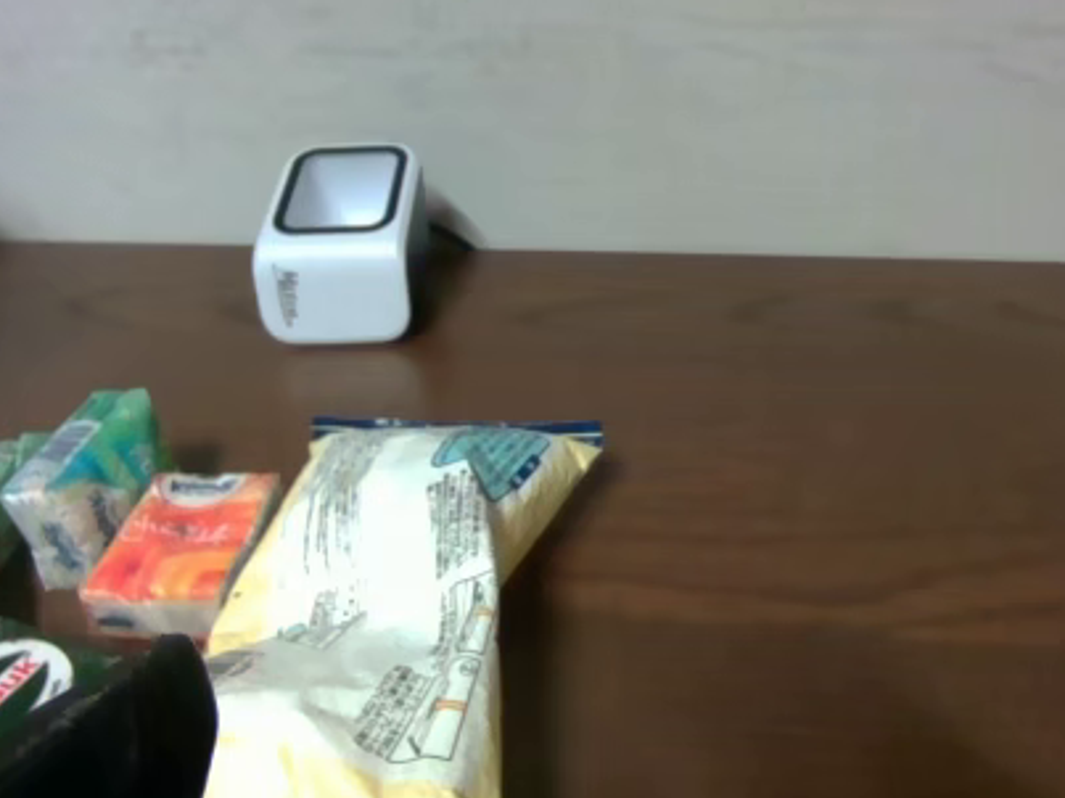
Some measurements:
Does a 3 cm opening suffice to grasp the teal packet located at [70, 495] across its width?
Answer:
No
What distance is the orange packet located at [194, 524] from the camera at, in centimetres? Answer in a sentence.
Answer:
From where the picture was taken, the orange packet located at [194, 524] is about 32.9 cm away.
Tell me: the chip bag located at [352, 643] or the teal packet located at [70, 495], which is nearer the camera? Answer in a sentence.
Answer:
Depth-wise, of the chip bag located at [352, 643] and the teal packet located at [70, 495], the nearer is the chip bag.
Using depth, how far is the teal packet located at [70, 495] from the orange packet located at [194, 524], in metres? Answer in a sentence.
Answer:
Measured in 3D, the distance from the teal packet located at [70, 495] to the orange packet located at [194, 524] is 0.045 m.
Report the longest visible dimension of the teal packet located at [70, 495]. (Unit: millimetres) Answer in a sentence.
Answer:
Measured along its longest side, the teal packet located at [70, 495] is about 68 mm.
